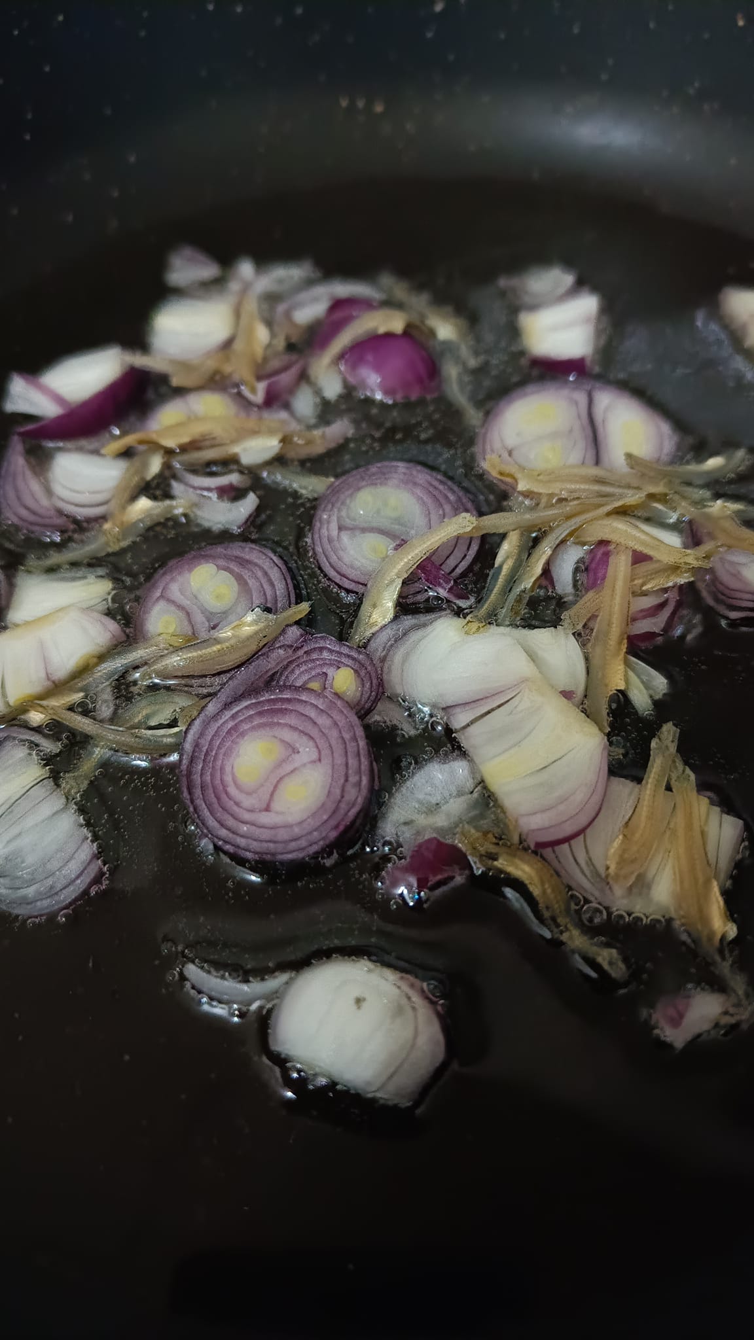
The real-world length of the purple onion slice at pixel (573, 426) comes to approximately 34 mm.
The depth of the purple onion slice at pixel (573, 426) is 197 mm.
